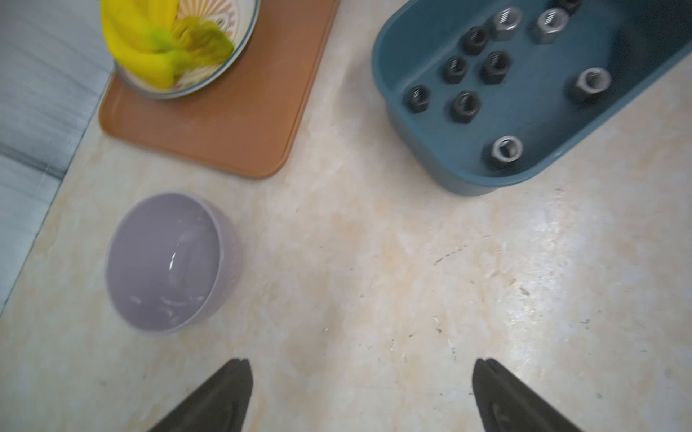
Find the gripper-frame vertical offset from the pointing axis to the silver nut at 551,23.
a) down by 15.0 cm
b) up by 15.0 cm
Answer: b
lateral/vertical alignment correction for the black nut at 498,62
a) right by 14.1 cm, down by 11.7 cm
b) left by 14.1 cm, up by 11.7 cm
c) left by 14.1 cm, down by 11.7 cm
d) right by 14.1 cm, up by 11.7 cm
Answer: d
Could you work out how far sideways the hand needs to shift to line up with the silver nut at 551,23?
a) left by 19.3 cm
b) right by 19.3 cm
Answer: b
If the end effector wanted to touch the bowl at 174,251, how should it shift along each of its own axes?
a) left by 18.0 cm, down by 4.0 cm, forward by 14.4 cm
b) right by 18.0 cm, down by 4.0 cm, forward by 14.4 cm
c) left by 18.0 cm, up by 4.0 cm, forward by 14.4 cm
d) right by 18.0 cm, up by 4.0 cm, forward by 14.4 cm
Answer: a
